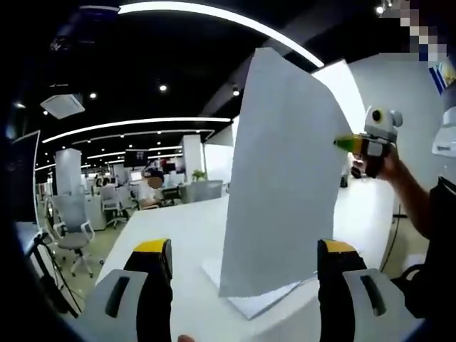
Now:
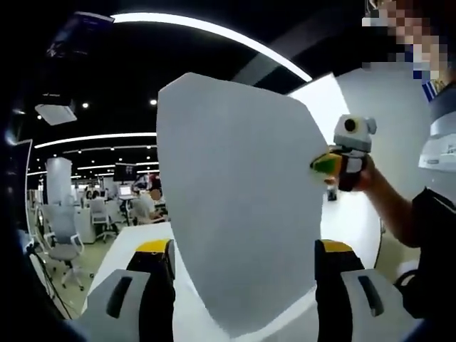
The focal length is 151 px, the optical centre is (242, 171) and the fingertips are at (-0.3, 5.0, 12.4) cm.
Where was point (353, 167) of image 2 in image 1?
[372, 150]
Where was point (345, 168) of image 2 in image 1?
[366, 150]
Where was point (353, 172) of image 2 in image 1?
[374, 155]
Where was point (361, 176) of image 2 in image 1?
[385, 164]
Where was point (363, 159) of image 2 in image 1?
[384, 145]
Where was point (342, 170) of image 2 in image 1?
[363, 152]
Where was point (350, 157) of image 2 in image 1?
[371, 141]
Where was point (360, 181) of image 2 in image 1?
[384, 169]
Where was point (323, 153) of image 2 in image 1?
[346, 134]
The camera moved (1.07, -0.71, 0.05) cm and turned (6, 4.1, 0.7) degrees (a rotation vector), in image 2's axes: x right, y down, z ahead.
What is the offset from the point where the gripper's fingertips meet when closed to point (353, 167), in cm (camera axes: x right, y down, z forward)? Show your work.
Same point in image 1: (372, 150)
Lens distortion: too large to triangulate
Depth ~ 18.8 cm
Right of the camera ~ 17.3 cm
Down from the camera ~ -0.6 cm
From the fingertips = (right, down, depth) - fingertips = (17.3, -0.6, 18.8) - (-0.3, 5.0, 12.4) = (17.6, -5.6, 6.4) cm
Would closing now pinch that exact spot? no
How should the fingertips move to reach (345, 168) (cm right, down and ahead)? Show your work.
Same point in image 1: (366, 150)
Lens distortion: too large to triangulate
Depth ~ 18.6 cm
Right of the camera ~ 15.5 cm
Down from the camera ~ -0.5 cm
From the fingertips = (right, down, depth) - fingertips = (15.5, -0.5, 18.6) - (-0.3, 5.0, 12.4) = (15.8, -5.5, 6.2) cm
Would closing now pinch that exact spot? no
